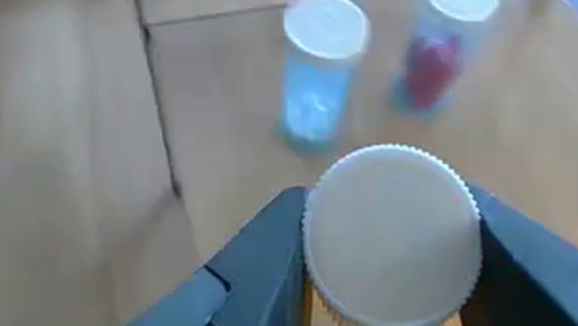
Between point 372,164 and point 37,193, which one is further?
point 37,193

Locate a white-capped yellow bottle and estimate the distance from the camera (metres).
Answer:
(393, 237), 0.085 metres

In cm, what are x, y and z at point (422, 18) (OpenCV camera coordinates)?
(4.6, -5.0, 20.6)

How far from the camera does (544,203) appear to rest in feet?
0.742

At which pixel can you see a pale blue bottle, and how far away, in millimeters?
[319, 79], 195 millimeters

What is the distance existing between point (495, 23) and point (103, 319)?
0.825 feet

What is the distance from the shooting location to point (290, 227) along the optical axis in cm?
8.8

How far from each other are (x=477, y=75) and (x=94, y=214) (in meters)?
0.236

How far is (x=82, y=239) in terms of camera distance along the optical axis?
0.364 meters

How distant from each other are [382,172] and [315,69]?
105mm

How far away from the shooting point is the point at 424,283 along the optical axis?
0.276ft

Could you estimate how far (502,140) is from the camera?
23.8cm

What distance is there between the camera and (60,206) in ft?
1.222

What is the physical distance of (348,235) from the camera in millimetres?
85

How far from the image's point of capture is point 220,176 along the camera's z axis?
22.7 centimetres

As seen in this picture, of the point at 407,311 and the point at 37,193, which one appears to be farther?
the point at 37,193

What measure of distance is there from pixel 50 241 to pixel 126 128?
8.2 cm

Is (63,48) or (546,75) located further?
(63,48)

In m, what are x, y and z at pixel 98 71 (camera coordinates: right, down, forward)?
(-0.128, -0.062, 0.420)
